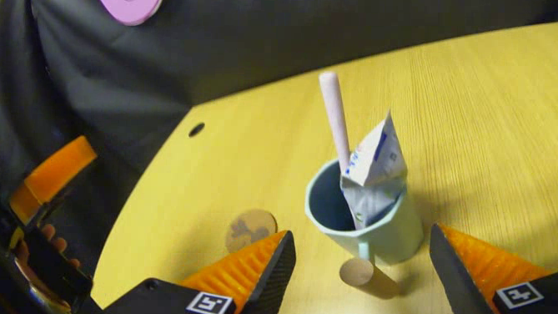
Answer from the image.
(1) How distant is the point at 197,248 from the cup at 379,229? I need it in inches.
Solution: 12.3 inches
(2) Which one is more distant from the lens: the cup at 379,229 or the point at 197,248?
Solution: the point at 197,248
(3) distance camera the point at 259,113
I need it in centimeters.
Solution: 56.9 centimeters
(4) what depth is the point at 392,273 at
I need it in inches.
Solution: 8.3 inches
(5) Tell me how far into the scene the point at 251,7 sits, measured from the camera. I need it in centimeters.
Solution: 46.3 centimeters
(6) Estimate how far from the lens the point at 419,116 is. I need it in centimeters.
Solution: 32.2 centimeters
